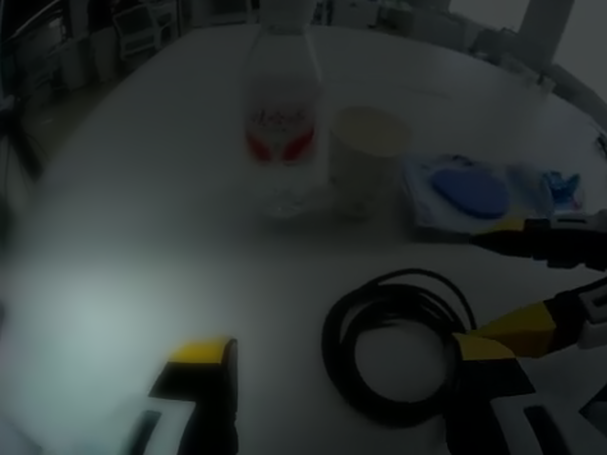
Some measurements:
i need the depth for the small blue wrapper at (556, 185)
~26.4 centimeters
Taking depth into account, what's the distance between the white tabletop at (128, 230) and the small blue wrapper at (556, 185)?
~54.0 centimeters
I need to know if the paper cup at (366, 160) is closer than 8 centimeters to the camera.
no
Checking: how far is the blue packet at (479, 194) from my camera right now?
~25.4 centimeters
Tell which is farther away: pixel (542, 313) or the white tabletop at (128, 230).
the white tabletop at (128, 230)
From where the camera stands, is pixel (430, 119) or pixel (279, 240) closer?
pixel (279, 240)
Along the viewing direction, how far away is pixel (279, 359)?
~16.5 centimeters
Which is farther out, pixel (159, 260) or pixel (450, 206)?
pixel (450, 206)
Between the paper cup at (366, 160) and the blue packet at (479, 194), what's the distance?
~17.0 centimeters
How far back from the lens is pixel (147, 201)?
~24.5 centimeters
